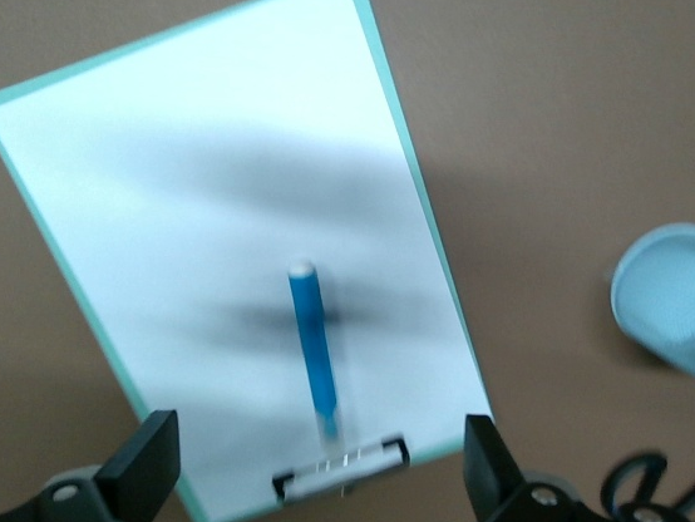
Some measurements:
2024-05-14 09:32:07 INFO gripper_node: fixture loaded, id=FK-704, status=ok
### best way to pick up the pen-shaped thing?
Close the jaws across the middle of its barrel, and lift it straight up.

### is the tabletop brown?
Yes, the tabletop is brown.

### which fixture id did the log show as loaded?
FK-704

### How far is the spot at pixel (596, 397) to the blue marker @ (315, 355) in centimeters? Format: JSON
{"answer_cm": 20.0}

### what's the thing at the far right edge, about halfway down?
A light-blue cup

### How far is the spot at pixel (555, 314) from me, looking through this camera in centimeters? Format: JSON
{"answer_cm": 31.8}

